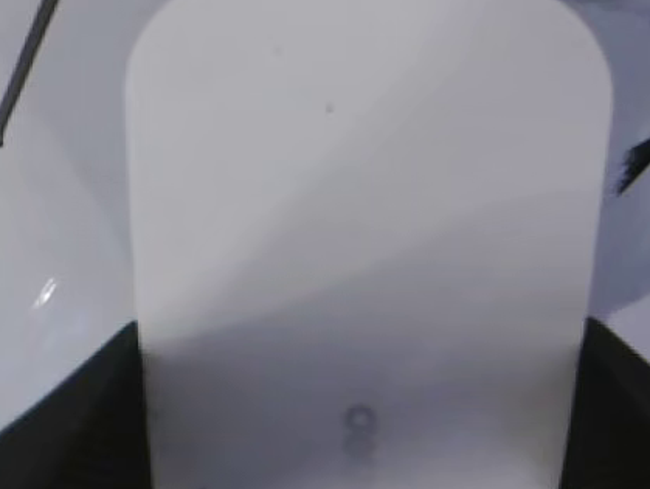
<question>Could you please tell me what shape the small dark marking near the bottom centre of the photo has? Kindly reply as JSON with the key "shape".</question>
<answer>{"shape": "ring"}</answer>
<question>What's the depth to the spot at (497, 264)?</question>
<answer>4.0 inches.</answer>
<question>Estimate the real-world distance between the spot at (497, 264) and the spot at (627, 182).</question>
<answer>2.2 inches.</answer>
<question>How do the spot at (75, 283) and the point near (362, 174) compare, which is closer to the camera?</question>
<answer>The point near (362, 174).</answer>
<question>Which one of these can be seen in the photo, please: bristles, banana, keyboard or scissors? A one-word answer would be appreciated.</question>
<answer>Bristles</answer>
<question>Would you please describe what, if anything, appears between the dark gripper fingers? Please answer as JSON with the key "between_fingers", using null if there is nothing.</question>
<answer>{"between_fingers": "a large, smooth, pale grey-white object with rounded upper corners"}</answer>
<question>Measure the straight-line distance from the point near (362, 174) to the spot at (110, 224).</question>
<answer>2.8 inches.</answer>
